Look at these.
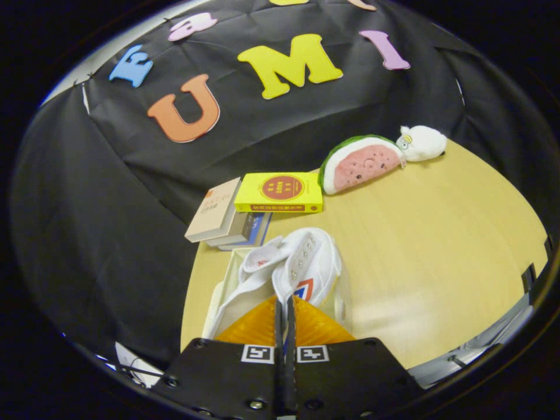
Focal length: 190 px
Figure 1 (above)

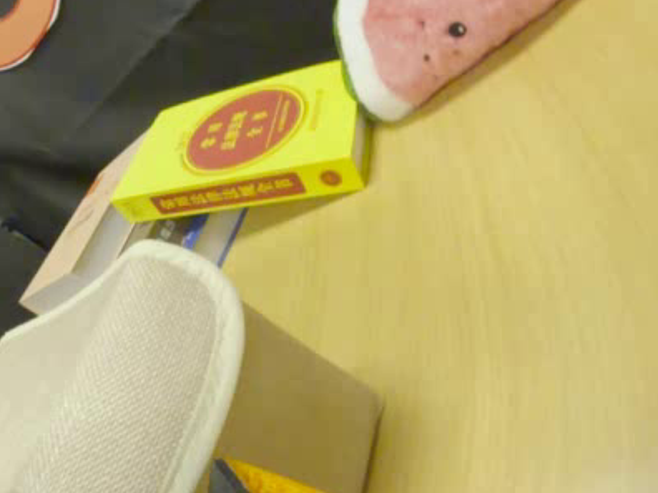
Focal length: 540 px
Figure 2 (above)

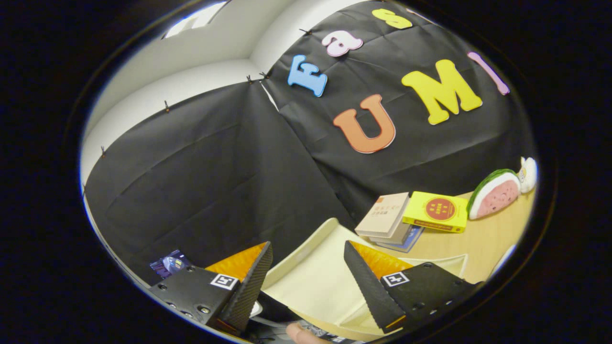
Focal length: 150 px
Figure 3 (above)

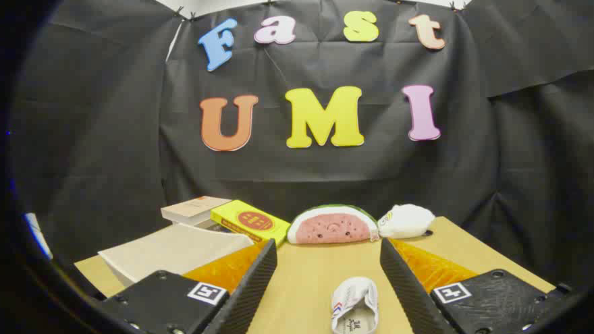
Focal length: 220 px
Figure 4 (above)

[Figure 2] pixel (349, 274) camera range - 406 millimetres
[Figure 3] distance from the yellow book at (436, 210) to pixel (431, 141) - 393 millimetres
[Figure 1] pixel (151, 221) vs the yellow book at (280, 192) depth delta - 230 millimetres
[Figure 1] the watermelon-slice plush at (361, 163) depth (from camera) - 507 millimetres
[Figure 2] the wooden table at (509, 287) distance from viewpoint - 297 millimetres
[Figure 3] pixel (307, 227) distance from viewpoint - 938 millimetres
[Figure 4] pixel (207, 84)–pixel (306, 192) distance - 865 millimetres
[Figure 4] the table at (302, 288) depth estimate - 444 millimetres
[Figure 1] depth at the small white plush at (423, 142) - 453 millimetres
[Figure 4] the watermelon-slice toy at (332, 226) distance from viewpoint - 667 millimetres
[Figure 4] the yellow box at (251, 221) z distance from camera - 738 millimetres
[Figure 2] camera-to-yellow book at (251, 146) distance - 499 millimetres
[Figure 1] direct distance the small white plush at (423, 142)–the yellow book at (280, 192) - 534 millimetres
